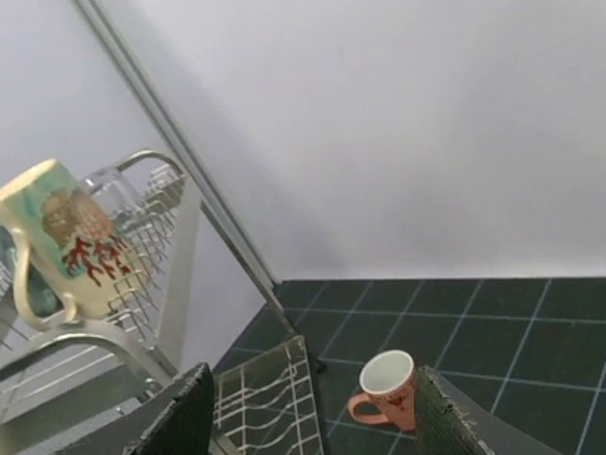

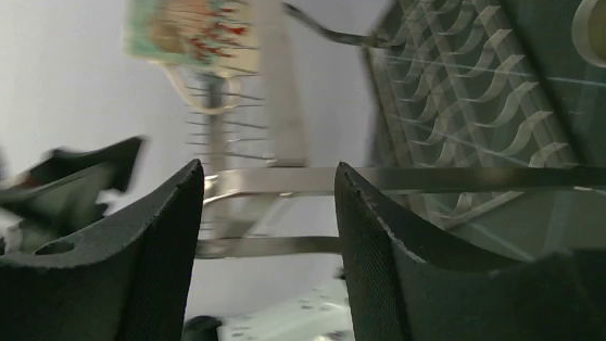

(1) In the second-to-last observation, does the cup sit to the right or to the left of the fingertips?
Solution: left
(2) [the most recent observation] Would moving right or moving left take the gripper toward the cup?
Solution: right
